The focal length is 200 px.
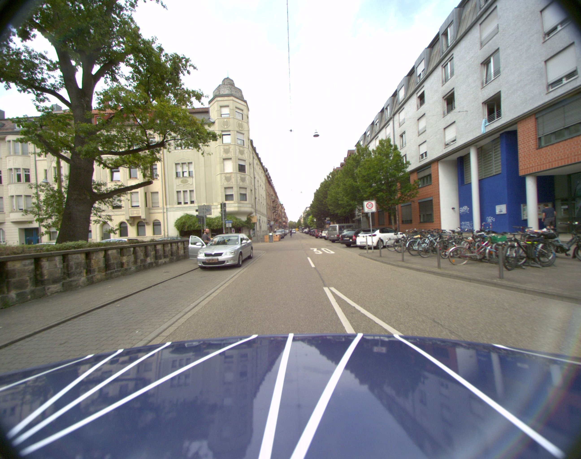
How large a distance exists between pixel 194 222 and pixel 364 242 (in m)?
20.7

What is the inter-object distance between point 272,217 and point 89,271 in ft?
174

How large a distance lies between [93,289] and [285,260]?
24.3 ft

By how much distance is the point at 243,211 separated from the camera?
26.2 metres

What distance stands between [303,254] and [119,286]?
29.3 feet

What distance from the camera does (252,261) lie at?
1102 cm

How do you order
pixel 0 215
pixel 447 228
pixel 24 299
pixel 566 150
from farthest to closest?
pixel 0 215 → pixel 447 228 → pixel 566 150 → pixel 24 299

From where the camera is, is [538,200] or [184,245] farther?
[538,200]

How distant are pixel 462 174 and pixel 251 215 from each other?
24.1m

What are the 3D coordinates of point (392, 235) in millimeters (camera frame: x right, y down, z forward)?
(6855, 240, 13908)

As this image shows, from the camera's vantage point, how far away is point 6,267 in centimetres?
437

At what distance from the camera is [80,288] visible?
5895mm

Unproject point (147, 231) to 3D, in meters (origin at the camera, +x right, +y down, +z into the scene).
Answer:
(-18.79, -0.01, 26.58)

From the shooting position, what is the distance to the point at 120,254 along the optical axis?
734 cm

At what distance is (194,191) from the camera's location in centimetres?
2646

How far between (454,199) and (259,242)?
2160cm

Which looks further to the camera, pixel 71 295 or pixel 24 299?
pixel 71 295

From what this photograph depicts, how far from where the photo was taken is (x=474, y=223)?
51.5ft

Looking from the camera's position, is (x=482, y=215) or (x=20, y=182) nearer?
(x=482, y=215)

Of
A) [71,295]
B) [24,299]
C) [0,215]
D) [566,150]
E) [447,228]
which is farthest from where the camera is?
[0,215]

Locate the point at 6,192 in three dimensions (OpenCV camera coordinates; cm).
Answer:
(-3722, -509, 2665)

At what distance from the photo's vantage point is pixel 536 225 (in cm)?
1191

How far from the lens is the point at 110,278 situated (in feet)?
22.4
